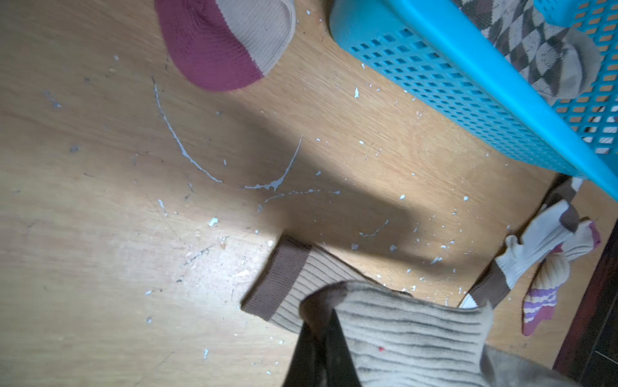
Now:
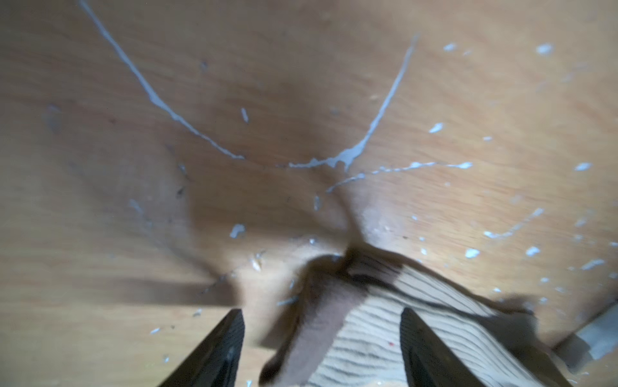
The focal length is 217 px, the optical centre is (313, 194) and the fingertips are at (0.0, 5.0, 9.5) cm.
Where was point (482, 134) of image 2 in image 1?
[342, 177]
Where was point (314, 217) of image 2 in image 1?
[257, 216]
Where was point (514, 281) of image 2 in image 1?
[389, 269]
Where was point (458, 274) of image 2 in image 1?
[350, 261]
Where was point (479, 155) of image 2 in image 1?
[343, 187]
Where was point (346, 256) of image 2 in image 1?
[277, 240]
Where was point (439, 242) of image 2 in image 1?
[333, 237]
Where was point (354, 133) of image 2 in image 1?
[278, 173]
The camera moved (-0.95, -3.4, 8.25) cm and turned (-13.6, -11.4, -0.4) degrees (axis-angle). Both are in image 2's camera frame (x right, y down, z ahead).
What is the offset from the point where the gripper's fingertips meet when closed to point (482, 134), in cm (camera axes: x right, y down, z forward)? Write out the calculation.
In image 1: (342, 177)
Lens distortion: small
With the camera's turn undone = (342, 177) rotated by (13.6, 11.4, 0.4) degrees = (391, 121)
Disparity in x = 391 - 482 = -91 px
Pixels from centre = 391 - 313 = 78 px
Depth = (focal length * move right - pixels from centre * move ahead) / disparity = (217 * (-0.95) - 78 * 8.25) / (-91) = (-206.15 - 643.5) / (-91) = -849.65 / (-91) = 9.3 cm
Right of the camera ≈ 7.3 cm
Down from the camera ≈ -2.4 cm
Offset = (right, down, depth) - fingertips = (7.3, -2.4, 9.3) - (0.0, 5.0, 9.5) = (7.3, -7.4, -0.2) cm
Is that point where the fingertips would close? no
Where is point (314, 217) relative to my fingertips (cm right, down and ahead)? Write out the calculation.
In image 1: (257, 216)
Lens distortion: small
With the camera's turn undone = (257, 216) rotated by (13.6, 11.4, 0.4) degrees = (301, 164)
Disparity in y = 164 - 217 = -53 px
Pixels from centre = 164 - 194 = -30 px
Depth = (focal length * move down - pixels from centre * move ahead) / disparity = (217 * (-3.4) - (-30) * 8.25) / (-53) = (-737.8 - (-247.5)) / (-53) = -490.3 / (-53) = 9.3 cm
Right of the camera = (x - centre x) * depth / focal length = (314 - 313) * 9.3 / 217 = 0.0 cm
Down from the camera = (y - centre y) * depth / focal length = (217 - 194) * 9.3 / 217 = 1.0 cm
Offset = (right, down, depth) - fingertips = (0.0, 1.0, 9.3) - (0.0, 5.0, 9.5) = (0.0, -4.0, -0.2) cm
Is that point where the fingertips would close? no
